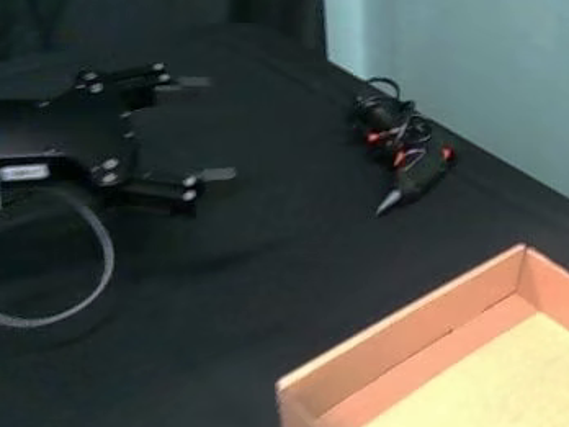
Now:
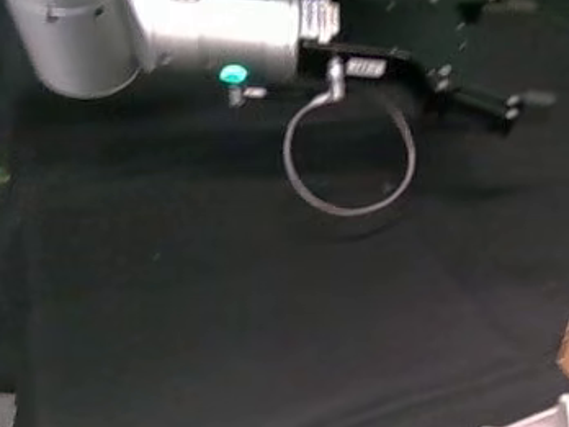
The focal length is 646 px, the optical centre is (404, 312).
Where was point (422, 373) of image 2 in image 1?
out of view
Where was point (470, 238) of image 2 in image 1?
[193, 317]
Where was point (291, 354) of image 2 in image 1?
out of view
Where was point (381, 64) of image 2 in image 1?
[42, 165]
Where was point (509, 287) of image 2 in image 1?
[234, 361]
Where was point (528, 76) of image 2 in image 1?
[257, 136]
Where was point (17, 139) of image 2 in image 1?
out of view
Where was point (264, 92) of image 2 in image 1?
out of view
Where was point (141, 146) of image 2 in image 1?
out of view
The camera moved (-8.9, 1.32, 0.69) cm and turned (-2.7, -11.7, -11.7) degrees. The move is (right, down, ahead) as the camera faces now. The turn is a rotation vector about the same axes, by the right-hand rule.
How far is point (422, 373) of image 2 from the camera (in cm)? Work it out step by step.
Match in image 1: out of view, so can't triangulate
Estimated depth ≈ 34.7 cm
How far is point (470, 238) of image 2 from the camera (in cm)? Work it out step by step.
Match in image 1: (193, 317)
Lens distortion: small
Corrected for the turn = (193, 317) rotated by (2.7, 11.7, 11.7) degrees = (337, 259)
Parallax in x = 337 - 470 = -133 px
Pixels from centre = 337 - 404 = -67 px
Depth = (focal length * move right - pixels from centre * move ahead) / parallax = (646 * (-8.9) - (-67) * 0.69) / (-133) = (-5749.4 - (-46.23)) / (-133) = -5703.17 / (-133) = 42.9 cm
